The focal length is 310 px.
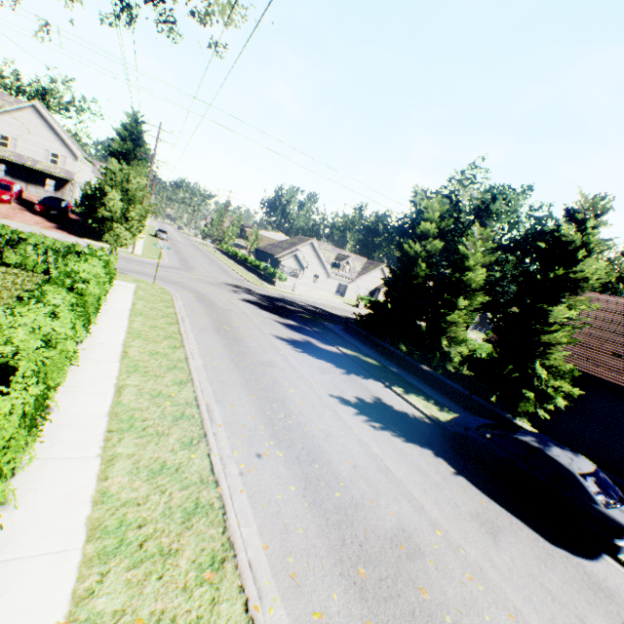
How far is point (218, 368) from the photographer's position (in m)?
10.9

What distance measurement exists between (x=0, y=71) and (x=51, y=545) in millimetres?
89066

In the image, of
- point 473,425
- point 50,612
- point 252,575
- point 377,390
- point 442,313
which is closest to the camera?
point 50,612

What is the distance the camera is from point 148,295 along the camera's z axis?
1658 cm

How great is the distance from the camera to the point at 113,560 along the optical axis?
13.3 feet

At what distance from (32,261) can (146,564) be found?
15.8m

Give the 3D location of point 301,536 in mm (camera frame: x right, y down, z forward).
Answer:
(-177, 3880, 5387)

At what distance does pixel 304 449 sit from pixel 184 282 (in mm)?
19244

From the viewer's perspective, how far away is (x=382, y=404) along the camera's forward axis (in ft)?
40.6

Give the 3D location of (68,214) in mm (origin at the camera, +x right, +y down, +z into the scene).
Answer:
(-25632, -10325, 32875)

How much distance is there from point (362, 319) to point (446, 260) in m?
10.1

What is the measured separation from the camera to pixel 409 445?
32.0ft

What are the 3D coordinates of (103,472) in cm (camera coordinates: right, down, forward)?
(-351, 271, 527)

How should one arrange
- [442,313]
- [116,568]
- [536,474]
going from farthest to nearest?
1. [442,313]
2. [536,474]
3. [116,568]

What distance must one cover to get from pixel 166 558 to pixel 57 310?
5.88 m

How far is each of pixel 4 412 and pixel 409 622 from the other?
20.2 ft

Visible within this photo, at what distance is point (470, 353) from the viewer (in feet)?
53.4

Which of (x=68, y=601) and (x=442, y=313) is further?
(x=442, y=313)

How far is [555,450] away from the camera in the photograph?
27.9ft

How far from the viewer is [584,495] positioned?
752 cm

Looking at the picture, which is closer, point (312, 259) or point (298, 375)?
point (298, 375)

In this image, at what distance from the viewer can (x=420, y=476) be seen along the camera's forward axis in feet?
27.2

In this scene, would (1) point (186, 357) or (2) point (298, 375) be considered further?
(2) point (298, 375)
